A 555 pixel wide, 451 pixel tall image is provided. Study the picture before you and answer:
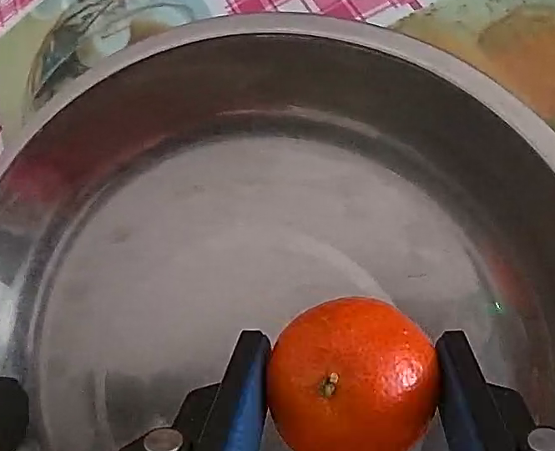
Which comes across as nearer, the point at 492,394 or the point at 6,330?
the point at 492,394

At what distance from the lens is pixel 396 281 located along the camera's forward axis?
151mm

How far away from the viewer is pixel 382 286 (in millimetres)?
152

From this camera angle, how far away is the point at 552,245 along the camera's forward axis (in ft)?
0.399

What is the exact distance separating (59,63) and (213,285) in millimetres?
131

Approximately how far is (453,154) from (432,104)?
1.6cm

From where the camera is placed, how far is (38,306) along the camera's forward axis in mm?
183

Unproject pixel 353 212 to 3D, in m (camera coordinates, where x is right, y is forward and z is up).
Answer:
(0.024, 0.159, 0.004)

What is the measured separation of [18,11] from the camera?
232 mm

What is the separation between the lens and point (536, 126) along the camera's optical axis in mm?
118

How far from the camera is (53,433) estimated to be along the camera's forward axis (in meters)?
0.172

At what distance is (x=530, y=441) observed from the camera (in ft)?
0.239

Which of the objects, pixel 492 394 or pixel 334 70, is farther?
pixel 334 70

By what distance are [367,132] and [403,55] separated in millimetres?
30

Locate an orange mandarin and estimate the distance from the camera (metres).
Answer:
[355,405], 0.102 metres

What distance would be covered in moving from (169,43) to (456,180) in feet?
0.329

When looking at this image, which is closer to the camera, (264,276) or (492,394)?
(492,394)

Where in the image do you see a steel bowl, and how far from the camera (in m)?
[267, 23], 0.148 m

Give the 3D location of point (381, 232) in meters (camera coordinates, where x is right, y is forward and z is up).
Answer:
(0.032, 0.155, -0.002)
